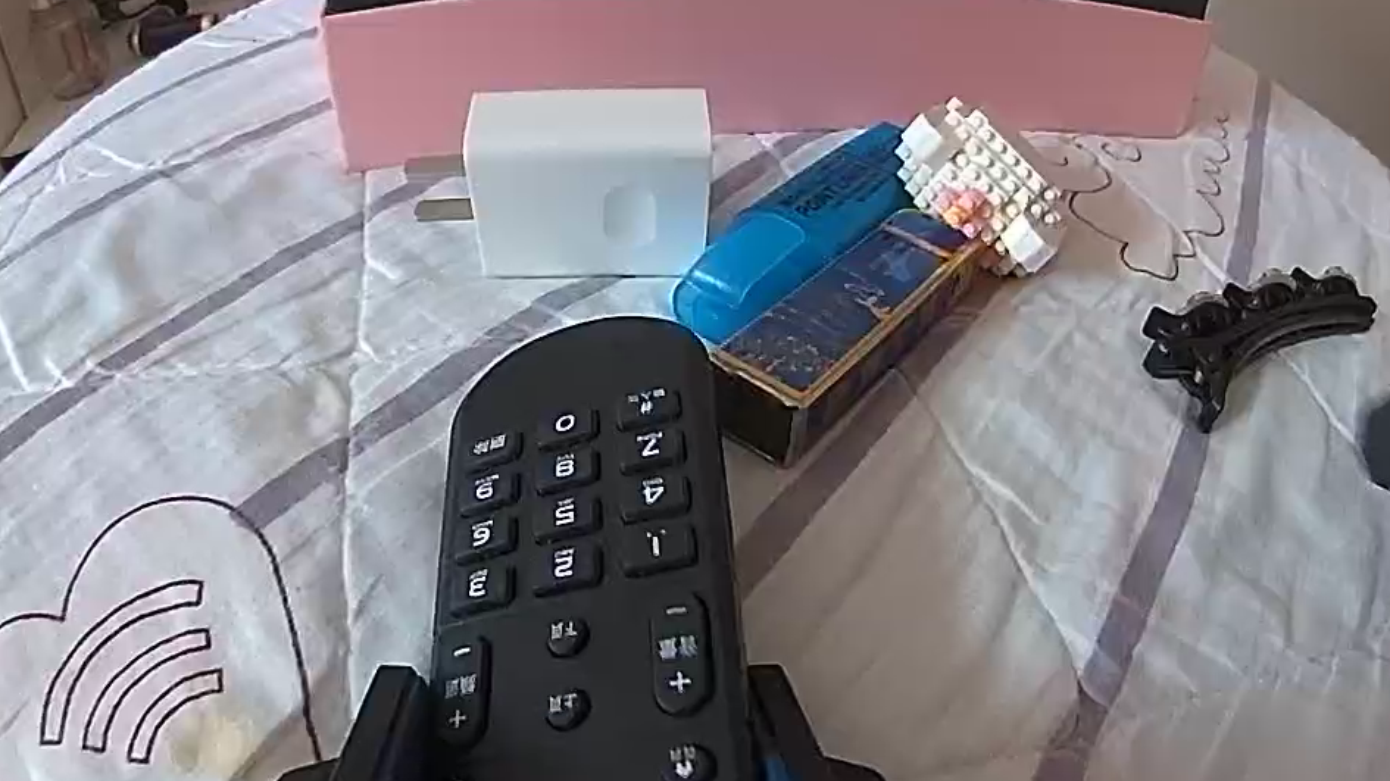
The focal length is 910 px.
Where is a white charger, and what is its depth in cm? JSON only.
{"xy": [590, 183], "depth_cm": 17.4}
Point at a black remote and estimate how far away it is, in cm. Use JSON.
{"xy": [575, 521], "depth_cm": 12.3}
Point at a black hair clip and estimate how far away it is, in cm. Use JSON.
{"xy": [1259, 330], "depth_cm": 16.3}
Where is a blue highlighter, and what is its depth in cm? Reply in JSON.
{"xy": [789, 227], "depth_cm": 17.9}
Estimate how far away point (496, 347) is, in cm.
17.5
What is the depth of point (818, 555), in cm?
13.8
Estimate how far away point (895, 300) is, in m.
0.164
